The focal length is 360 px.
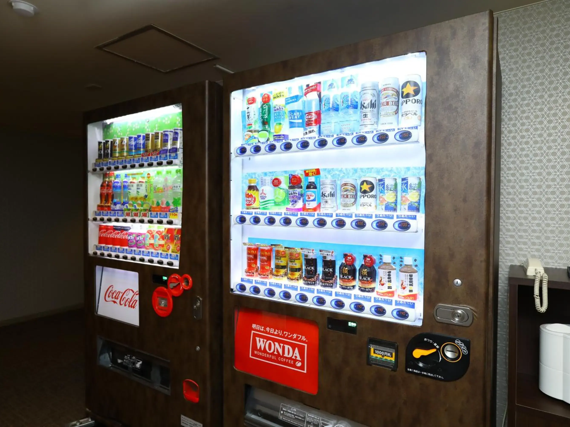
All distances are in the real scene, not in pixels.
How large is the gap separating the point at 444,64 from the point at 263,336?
142cm

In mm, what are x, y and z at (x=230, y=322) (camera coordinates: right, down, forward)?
(-281, 567, 1874)

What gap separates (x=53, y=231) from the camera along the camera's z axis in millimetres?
5625

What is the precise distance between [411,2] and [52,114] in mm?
4301

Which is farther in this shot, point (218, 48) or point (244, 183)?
point (218, 48)

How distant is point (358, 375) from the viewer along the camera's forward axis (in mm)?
1496

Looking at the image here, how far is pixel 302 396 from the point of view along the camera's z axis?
5.43 feet

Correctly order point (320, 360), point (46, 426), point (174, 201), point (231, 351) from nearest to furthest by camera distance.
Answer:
point (320, 360) < point (231, 351) < point (174, 201) < point (46, 426)

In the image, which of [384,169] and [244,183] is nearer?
[384,169]

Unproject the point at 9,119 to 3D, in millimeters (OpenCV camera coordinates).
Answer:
(-3535, -1208, 4618)

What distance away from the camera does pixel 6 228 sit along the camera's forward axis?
16.7 feet

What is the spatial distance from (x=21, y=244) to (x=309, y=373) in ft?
17.5

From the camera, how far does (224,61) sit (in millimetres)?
2950

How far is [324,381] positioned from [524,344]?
103 cm

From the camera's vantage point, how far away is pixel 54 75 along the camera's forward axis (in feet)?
10.4

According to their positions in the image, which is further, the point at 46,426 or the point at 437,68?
the point at 46,426

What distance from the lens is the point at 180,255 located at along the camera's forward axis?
206cm

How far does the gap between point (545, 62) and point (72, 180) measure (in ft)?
20.4

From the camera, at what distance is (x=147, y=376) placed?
7.49ft

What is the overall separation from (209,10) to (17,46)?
152 cm

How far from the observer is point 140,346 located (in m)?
2.28

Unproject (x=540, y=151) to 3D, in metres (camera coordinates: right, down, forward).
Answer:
(1.26, -0.31, 1.80)

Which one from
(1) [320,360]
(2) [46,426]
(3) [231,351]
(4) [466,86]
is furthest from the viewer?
(2) [46,426]
